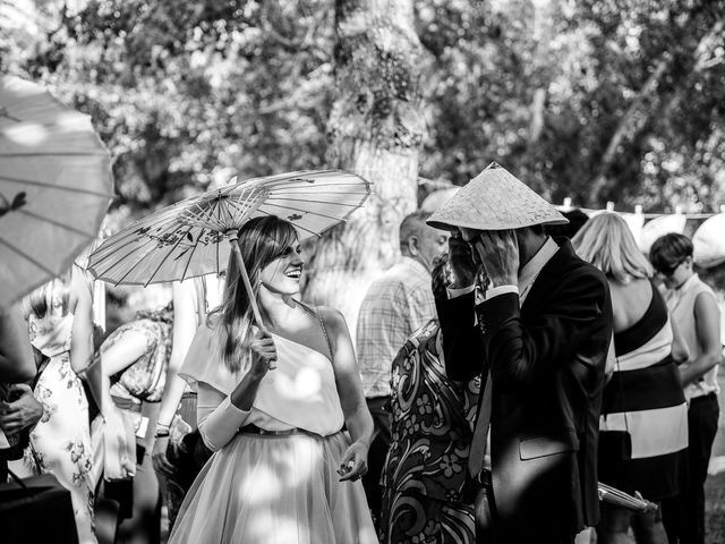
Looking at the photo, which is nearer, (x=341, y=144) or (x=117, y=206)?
(x=341, y=144)

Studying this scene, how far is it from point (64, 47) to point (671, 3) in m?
9.54

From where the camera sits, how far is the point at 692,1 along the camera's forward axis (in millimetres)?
15562

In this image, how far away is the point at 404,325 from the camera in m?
5.33

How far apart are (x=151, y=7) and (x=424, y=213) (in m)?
6.78

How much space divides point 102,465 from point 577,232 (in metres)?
3.05

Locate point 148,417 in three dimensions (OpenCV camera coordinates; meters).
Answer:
(-1.30, 0.89, 6.01)

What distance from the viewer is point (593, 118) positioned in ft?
57.1

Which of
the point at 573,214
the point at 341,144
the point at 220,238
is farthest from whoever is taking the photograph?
the point at 341,144

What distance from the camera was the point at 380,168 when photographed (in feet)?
26.2

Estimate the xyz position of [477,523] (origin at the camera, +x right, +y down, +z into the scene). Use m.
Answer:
(0.43, 0.95, 3.73)

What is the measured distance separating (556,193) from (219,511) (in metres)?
15.1

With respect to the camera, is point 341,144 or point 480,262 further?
point 341,144

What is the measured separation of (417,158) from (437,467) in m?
4.44

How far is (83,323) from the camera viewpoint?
4.88 metres

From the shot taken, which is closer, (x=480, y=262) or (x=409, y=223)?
(x=480, y=262)

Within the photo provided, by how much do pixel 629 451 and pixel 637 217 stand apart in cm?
332

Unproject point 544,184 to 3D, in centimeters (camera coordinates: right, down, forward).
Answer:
(333, -161, 1803)

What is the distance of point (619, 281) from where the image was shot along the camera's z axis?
5.34 m

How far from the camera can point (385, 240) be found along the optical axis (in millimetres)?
8016

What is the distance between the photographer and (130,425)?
5.86 m

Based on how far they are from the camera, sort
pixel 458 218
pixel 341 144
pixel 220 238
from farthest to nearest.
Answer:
pixel 341 144 > pixel 220 238 > pixel 458 218

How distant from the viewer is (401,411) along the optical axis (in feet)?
14.3
